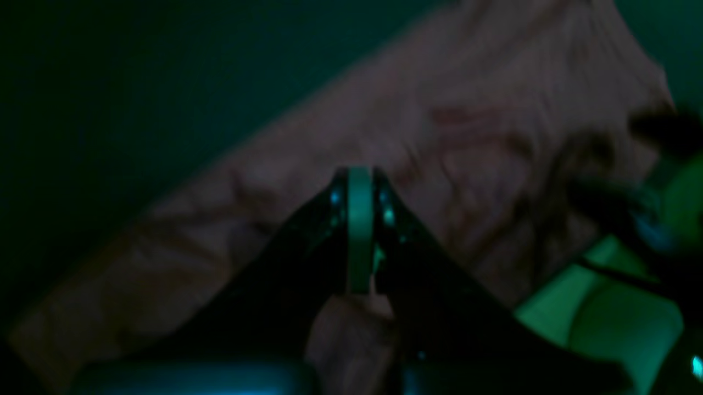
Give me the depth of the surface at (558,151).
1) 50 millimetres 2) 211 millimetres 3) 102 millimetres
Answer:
2
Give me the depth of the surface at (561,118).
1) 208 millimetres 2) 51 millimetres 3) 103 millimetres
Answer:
1
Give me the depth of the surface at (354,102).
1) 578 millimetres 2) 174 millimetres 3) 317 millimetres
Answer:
2
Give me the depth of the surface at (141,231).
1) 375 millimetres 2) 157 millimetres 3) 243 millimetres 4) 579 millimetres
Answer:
2
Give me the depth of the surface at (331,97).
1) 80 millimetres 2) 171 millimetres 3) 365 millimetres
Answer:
2
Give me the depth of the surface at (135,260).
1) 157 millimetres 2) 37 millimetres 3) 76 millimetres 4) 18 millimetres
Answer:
1
